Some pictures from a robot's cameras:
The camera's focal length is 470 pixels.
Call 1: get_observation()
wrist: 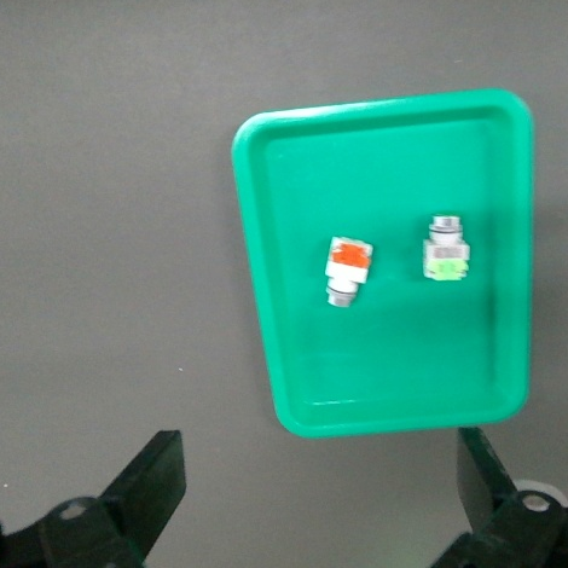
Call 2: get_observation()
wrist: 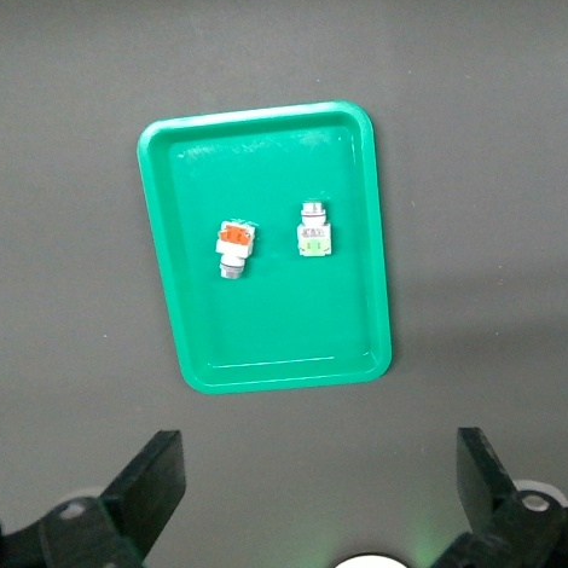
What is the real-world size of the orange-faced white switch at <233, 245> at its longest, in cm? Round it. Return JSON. {"result_cm": 7}
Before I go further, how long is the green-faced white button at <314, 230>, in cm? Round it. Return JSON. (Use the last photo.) {"result_cm": 6}
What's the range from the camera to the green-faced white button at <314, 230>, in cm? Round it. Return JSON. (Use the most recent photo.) {"result_cm": 54}
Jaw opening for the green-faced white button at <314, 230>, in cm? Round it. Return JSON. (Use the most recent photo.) {"result_cm": 4}
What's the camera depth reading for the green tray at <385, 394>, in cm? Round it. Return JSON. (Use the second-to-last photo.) {"result_cm": 52}
